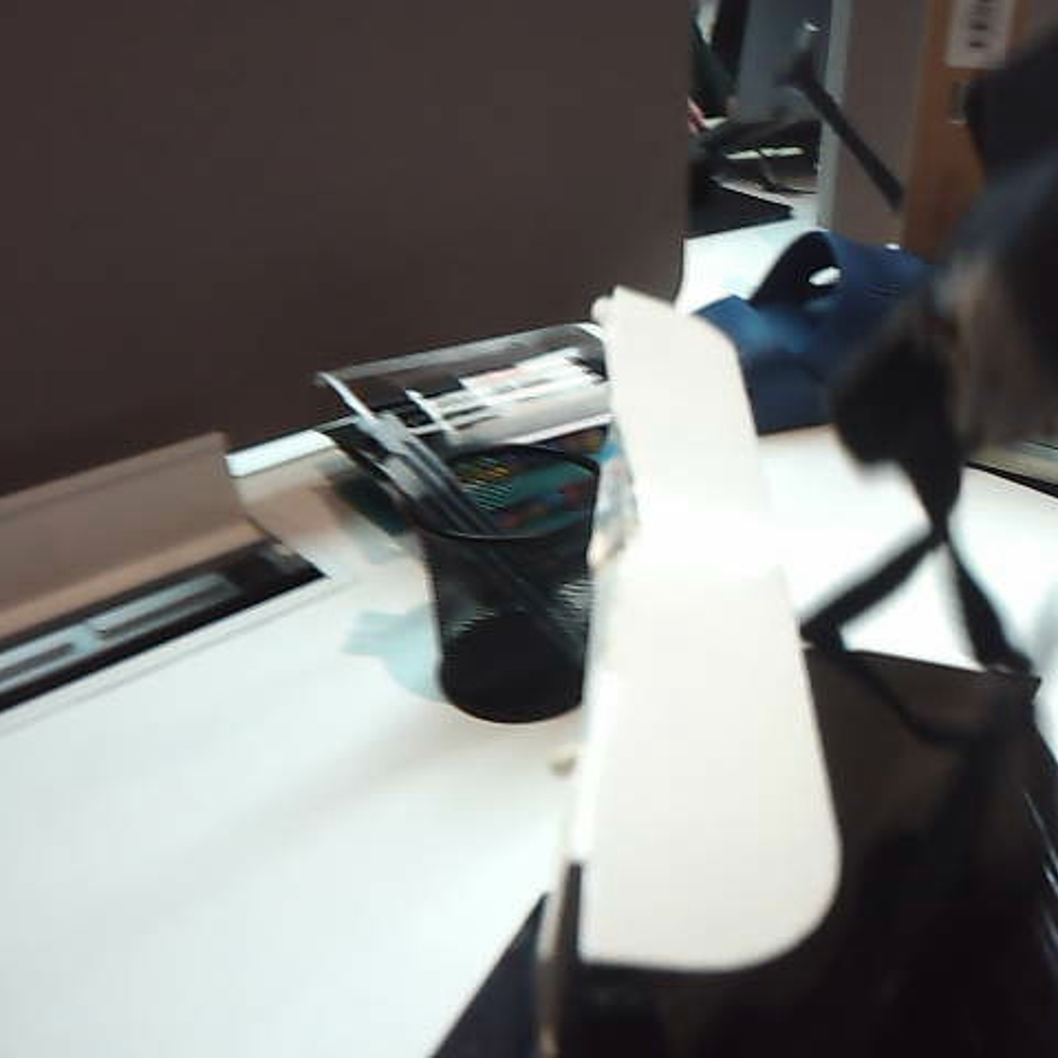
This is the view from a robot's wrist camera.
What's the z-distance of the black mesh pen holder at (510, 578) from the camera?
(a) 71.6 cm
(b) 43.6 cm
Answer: b
